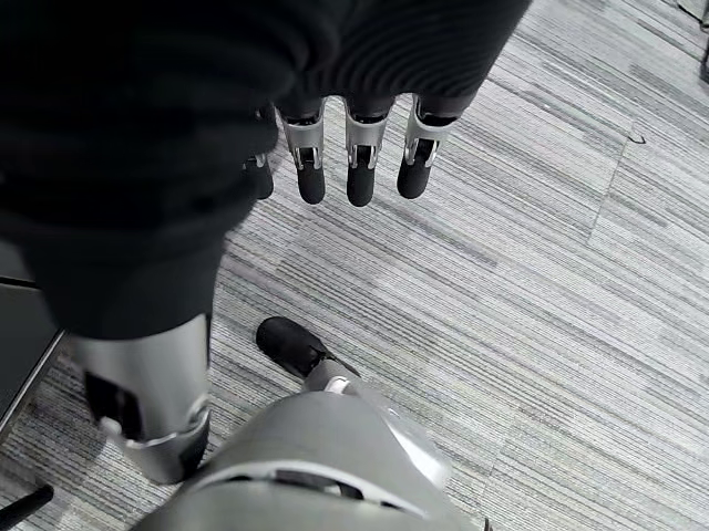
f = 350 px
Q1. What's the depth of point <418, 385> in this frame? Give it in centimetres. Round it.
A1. 53 cm or so.

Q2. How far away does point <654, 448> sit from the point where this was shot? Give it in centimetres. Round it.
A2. 54 cm from the camera.

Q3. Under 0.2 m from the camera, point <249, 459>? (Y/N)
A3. Y

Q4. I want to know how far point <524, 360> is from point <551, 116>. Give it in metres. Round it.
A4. approx 0.44 m

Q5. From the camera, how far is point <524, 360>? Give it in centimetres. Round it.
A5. Depth: 55 cm.

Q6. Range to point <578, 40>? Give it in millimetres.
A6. Depth: 658 mm.

